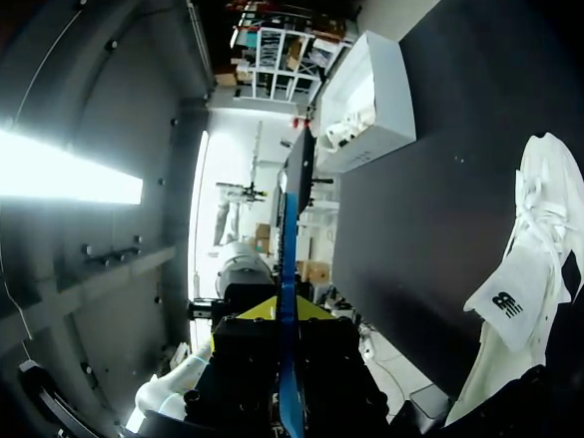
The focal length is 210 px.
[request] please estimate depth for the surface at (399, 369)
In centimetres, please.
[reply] 108.0 cm
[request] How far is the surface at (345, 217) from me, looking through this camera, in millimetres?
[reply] 670 mm
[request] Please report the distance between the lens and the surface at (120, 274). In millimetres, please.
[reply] 2168 mm
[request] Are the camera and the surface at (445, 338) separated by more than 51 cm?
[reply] no
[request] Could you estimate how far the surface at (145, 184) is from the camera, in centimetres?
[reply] 333.4 cm
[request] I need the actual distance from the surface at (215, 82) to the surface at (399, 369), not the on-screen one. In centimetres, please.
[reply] 614.8 cm
